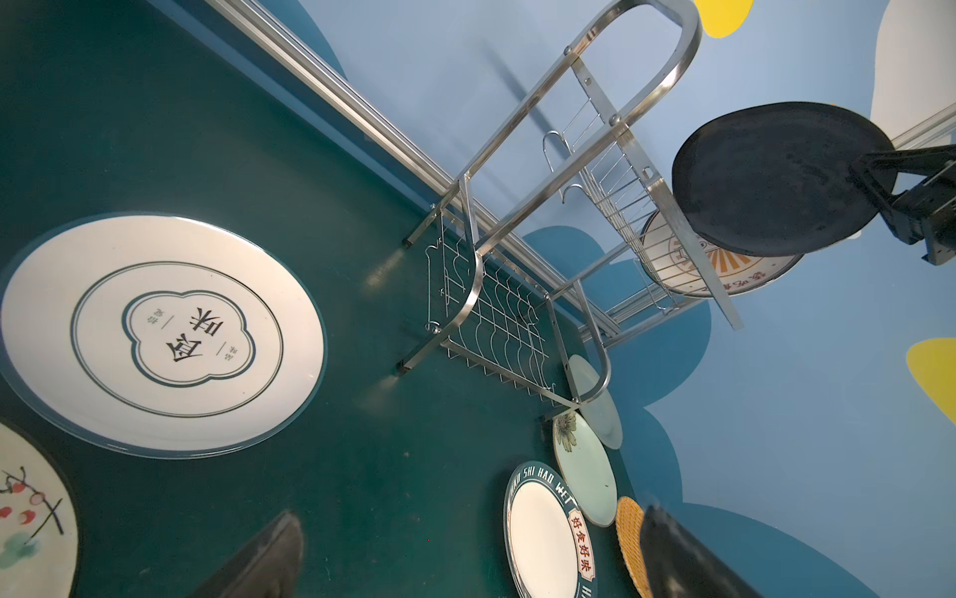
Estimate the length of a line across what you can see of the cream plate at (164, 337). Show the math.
Physical size ≈ 18.5 cm
Edges: (162, 216), (162, 457)
Size in the image = 457 − 216 = 241 px
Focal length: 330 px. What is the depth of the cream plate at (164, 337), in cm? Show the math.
Distance = focal length × physical size / size in the image = 330 × 18.5 / 241 = 25.3 cm
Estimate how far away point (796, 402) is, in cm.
65.5
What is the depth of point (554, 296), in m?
0.718
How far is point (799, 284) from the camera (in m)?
0.714
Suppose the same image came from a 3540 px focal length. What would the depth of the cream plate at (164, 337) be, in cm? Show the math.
Distance = focal length × physical size / size in the image = 3540 × 18.5 / 241 = 271.7 cm
